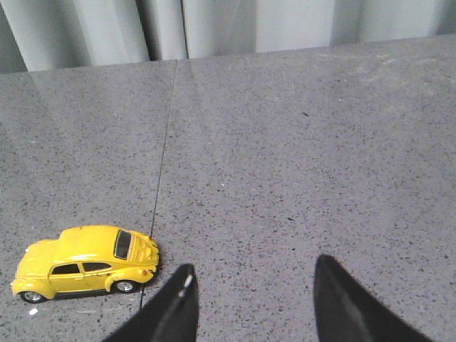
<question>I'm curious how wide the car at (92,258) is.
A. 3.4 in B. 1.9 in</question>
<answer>B. 1.9 in</answer>
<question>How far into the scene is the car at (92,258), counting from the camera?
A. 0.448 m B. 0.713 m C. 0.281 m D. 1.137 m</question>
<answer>C. 0.281 m</answer>
